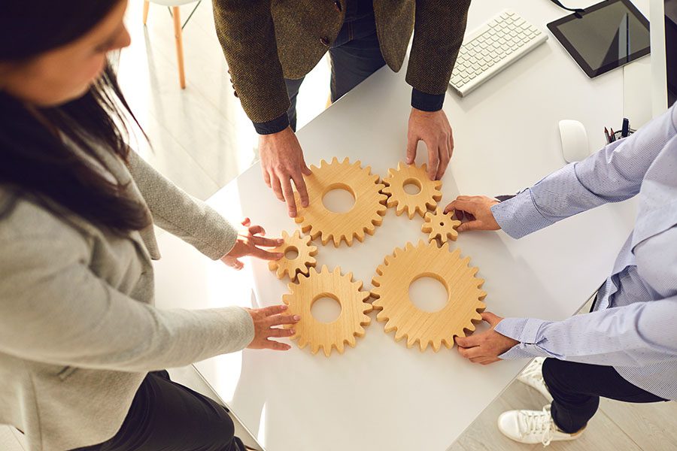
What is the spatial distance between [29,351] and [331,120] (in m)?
1.02

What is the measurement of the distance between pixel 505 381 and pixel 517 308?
176 millimetres

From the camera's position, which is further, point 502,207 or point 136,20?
point 136,20

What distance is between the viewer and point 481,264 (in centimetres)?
138

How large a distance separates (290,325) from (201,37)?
2.11 meters

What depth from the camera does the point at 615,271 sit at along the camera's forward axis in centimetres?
126

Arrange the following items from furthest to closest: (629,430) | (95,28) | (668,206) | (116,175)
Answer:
1. (629,430)
2. (668,206)
3. (116,175)
4. (95,28)

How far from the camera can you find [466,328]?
1.29 m

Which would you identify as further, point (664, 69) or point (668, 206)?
point (664, 69)

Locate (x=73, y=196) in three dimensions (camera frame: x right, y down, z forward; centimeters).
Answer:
(-35, -4, 74)

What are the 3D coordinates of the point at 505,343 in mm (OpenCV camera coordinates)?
(363, 255, 1224)

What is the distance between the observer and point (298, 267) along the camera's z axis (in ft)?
4.40

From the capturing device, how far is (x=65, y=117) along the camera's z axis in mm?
768

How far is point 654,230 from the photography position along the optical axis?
1.13 metres

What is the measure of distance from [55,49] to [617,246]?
1284 mm

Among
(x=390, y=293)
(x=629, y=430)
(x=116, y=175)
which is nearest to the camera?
(x=116, y=175)

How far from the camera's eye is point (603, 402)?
2.07 m

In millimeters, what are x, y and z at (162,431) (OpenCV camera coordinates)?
(-373, 439, 1200)

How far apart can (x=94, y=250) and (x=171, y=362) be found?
243 mm

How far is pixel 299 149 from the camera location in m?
1.42

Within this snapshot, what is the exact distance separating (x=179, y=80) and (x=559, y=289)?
2113 millimetres

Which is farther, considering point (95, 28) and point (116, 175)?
point (116, 175)

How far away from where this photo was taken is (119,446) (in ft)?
3.79
